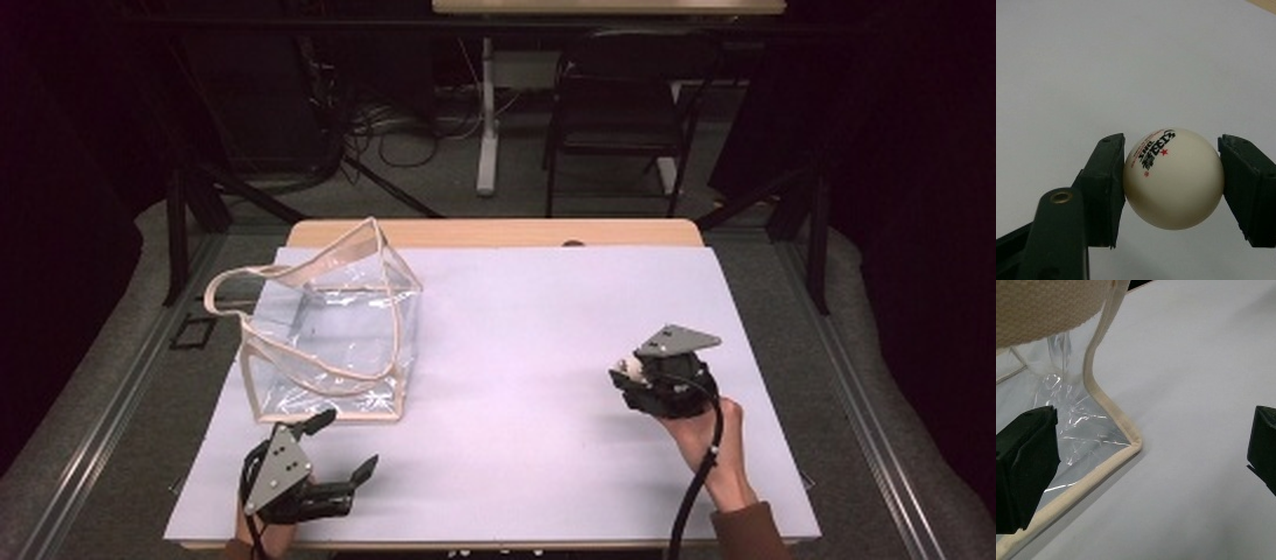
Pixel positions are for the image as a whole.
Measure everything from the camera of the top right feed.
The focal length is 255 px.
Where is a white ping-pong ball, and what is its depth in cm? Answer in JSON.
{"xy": [1173, 177], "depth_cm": 8.4}
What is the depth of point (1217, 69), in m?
0.264
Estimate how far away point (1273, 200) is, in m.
0.073
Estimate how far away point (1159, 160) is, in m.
0.087
